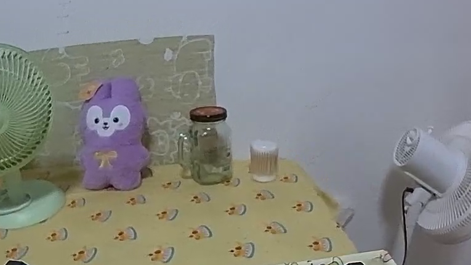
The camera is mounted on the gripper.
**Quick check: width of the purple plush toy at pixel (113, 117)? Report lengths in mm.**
121 mm

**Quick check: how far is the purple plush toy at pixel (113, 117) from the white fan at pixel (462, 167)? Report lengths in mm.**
740 mm

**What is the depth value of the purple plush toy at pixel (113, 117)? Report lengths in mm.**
722 mm

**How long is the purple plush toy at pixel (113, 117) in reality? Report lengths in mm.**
220 mm

